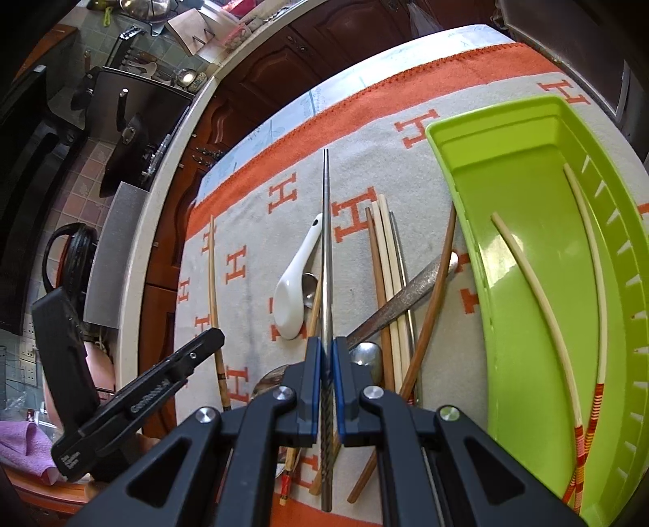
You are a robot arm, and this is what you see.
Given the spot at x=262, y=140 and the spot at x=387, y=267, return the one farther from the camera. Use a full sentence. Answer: Given the spot at x=262, y=140 and the spot at x=387, y=267, the farther one from the lens is the spot at x=262, y=140.
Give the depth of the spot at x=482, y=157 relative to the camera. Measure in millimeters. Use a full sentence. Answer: The z-distance from the camera to the spot at x=482, y=157 is 144 millimeters.
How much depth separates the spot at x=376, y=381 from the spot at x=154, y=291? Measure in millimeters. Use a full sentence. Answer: The spot at x=154, y=291 sits deeper in the scene than the spot at x=376, y=381, by 293 millimeters.
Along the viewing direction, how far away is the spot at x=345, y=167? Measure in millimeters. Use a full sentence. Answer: The distance between the camera and the spot at x=345, y=167 comes out to 232 millimeters.
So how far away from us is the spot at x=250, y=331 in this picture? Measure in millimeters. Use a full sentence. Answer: The camera depth at the spot at x=250, y=331 is 259 millimeters.
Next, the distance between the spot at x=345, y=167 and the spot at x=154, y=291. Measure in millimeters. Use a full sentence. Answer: The spot at x=154, y=291 lies at a distance from the spot at x=345, y=167 of about 474 millimeters.
